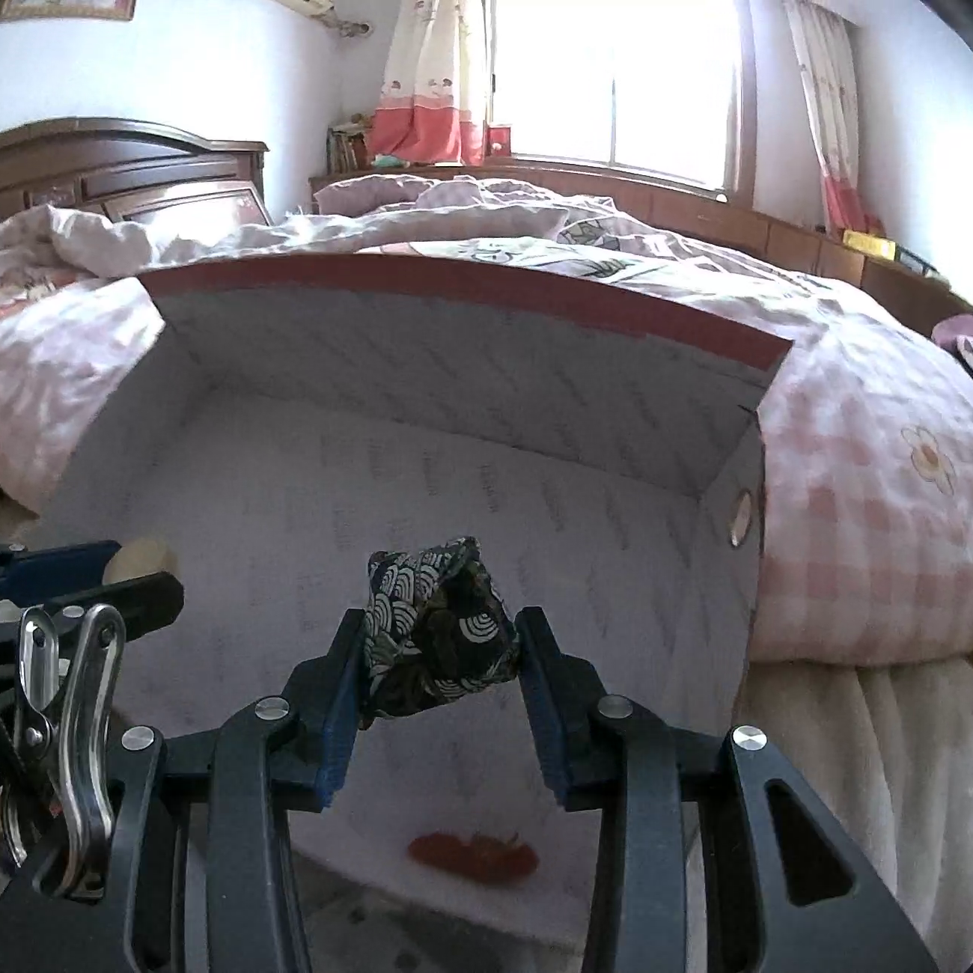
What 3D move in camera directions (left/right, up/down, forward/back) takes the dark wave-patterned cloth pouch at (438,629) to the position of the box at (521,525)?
3.1 cm right; 1.8 cm up; 8.6 cm forward
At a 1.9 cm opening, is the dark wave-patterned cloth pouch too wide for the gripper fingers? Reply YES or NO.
YES
